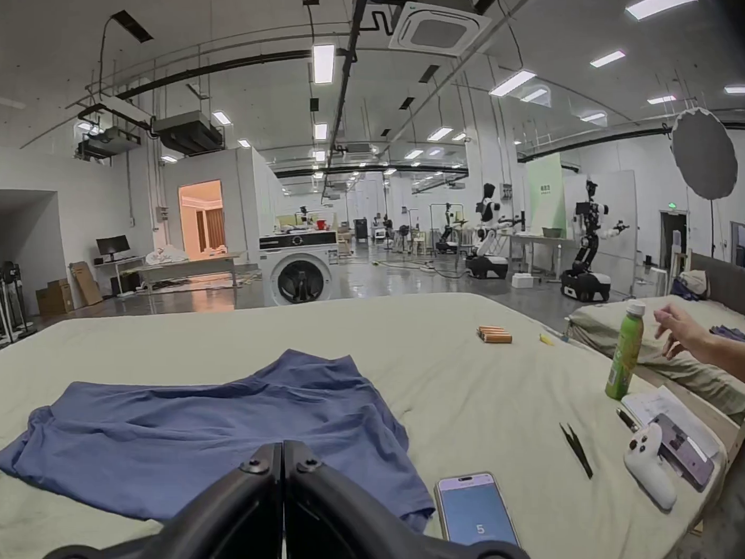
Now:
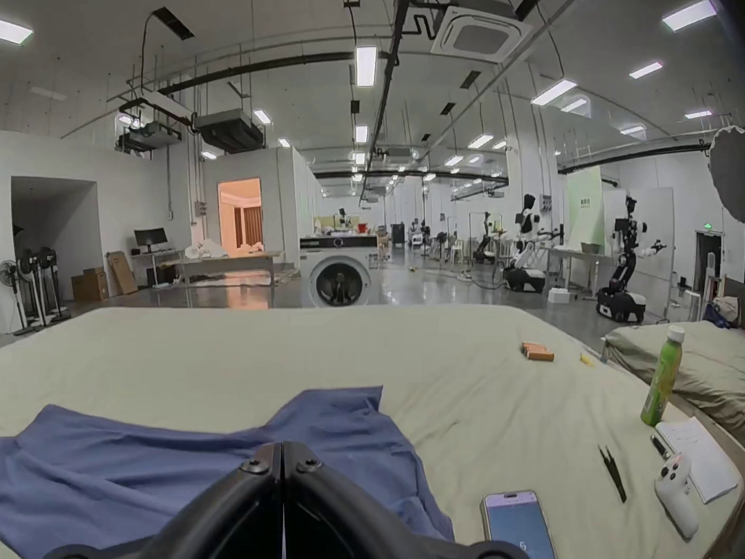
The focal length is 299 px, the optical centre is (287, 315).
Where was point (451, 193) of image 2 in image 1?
[412, 186]
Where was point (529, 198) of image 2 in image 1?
[489, 187]
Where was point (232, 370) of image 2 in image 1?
[189, 371]
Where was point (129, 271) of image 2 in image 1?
[93, 281]
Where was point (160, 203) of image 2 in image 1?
[121, 209]
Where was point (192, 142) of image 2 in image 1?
[151, 146]
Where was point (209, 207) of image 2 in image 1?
[171, 211]
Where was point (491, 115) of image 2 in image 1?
[450, 108]
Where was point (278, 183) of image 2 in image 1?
[239, 184]
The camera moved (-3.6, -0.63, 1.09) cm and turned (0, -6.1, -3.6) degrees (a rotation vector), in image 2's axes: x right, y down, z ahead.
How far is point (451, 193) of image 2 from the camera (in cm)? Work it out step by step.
In image 1: (412, 186)
Lens distortion: too large to triangulate
Estimated depth ≈ 727.1 cm
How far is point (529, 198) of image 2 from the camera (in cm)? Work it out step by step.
In image 1: (489, 187)
Lens distortion: too large to triangulate
Estimated depth ≈ 350.8 cm
